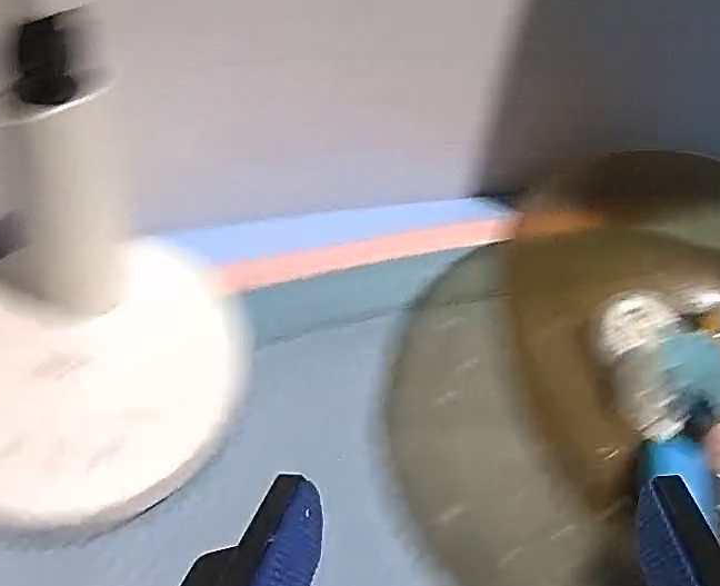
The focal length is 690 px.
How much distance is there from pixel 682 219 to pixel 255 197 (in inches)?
9.07

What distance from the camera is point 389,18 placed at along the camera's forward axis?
315mm

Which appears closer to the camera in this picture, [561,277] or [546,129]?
[561,277]

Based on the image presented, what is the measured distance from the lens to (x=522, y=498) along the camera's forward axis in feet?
0.83

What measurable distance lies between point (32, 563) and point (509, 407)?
0.20m

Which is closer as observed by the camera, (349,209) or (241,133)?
(241,133)

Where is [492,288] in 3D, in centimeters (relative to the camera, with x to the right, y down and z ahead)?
(6.6, -0.2, 33.4)

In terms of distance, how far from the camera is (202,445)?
0.24 metres

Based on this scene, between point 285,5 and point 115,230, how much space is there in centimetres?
12.6

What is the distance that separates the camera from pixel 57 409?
247 millimetres

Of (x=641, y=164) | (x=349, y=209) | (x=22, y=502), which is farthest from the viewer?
(x=349, y=209)

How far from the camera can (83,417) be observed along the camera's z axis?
0.25 metres

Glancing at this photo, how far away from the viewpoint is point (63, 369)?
0.859ft

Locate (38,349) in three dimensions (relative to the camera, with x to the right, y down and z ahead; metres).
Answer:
(-0.138, 0.023, 0.268)

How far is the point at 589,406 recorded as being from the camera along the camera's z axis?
0.906ft

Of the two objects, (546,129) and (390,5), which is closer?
(390,5)

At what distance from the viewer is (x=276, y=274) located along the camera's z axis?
0.34m

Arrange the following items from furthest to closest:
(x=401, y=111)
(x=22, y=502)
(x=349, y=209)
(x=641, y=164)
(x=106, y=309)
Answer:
(x=349, y=209) > (x=401, y=111) > (x=641, y=164) > (x=106, y=309) > (x=22, y=502)

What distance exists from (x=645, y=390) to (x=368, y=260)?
151 mm

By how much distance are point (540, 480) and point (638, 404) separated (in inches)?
2.16

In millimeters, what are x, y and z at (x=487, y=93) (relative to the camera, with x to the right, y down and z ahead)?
(68, -111, 363)

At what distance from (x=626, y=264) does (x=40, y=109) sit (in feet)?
0.90

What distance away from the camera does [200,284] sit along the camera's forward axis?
304 mm
